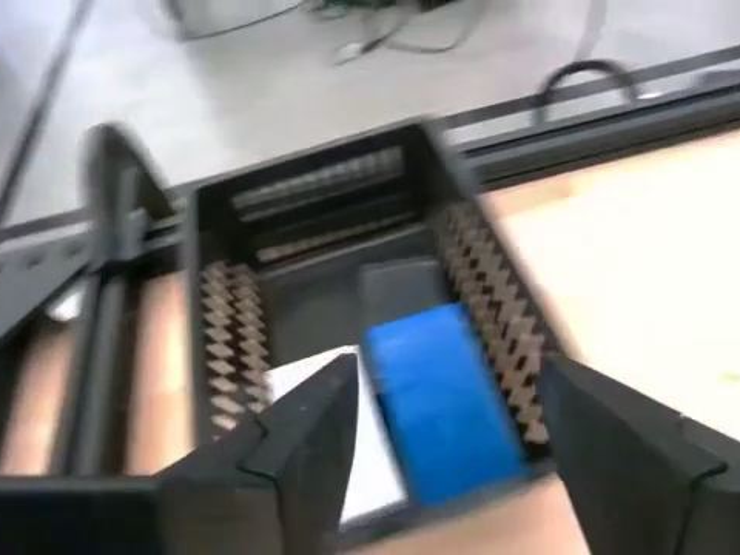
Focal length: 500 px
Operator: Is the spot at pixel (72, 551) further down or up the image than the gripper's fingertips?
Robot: In the image, the spot at pixel (72, 551) appears further down.
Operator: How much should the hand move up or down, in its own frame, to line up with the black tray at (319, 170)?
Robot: The gripper should go 2.6 cm up.
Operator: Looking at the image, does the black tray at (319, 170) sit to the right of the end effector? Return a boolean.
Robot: false
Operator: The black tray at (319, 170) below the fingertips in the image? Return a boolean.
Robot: False.
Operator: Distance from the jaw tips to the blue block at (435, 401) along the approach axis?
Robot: Estimated 3.9 cm.
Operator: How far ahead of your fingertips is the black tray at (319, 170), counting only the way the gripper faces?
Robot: Estimated 13.3 cm.
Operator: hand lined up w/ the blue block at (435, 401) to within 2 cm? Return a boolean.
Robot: false
